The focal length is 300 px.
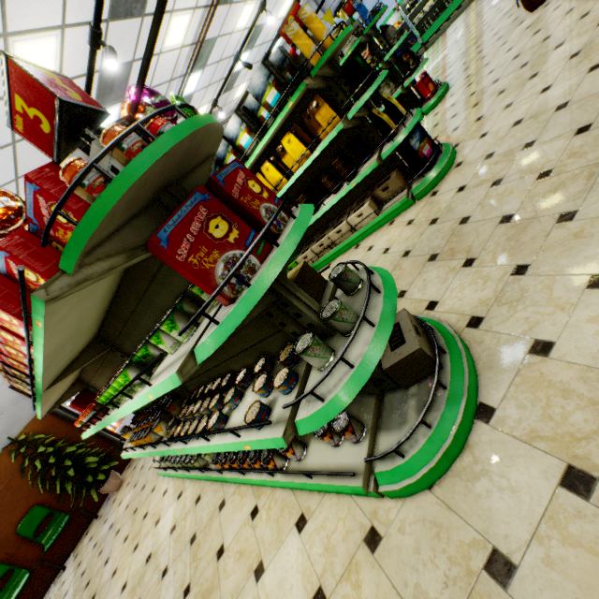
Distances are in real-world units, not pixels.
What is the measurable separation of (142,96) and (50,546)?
308 inches

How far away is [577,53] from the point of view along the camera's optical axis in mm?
3066

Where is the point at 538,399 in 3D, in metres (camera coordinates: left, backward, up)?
(-1.12, -1.40, -0.47)

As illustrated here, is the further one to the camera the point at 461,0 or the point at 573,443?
the point at 461,0

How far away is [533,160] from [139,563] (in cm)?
575

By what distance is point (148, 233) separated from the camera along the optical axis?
1.30 metres

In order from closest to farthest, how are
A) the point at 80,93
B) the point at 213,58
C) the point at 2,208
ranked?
the point at 80,93 → the point at 2,208 → the point at 213,58

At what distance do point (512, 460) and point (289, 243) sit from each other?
1.37 meters

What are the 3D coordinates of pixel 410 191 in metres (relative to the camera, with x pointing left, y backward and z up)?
(-1.46, -3.94, 1.42)

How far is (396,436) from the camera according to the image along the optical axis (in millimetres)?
1687

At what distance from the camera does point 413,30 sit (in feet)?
41.3

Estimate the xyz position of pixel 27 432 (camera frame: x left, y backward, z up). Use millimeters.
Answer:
(5653, -6227, -2773)

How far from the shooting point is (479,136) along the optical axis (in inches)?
142

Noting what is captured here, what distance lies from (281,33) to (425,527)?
15.4ft

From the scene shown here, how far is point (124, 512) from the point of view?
16.5 ft

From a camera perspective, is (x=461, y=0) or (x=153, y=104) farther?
(x=461, y=0)

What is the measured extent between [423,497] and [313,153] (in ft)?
12.0

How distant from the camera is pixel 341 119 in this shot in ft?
11.9

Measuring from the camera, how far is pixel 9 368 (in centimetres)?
257

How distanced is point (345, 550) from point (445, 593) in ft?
1.91

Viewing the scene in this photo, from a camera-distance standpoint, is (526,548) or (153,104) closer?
(526,548)

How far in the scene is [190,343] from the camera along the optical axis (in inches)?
57.9

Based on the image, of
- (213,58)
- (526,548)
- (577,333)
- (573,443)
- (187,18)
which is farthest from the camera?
(213,58)
